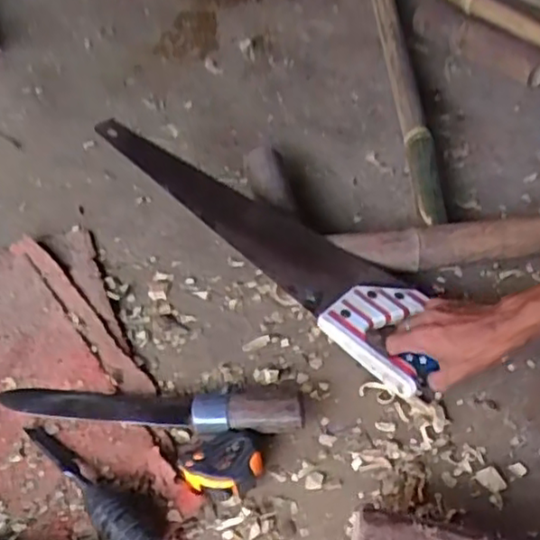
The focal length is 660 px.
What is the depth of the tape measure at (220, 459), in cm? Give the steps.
Opposite edges: (177, 463), (264, 462)
Physical size ≈ 8.4 cm
Size in pixels = √((264 - 177)² + (463 - 462)²) = 87 px
Distance = focal length · physical size / size in pixels = 660 · 8.4 / 87 = 63.7 cm
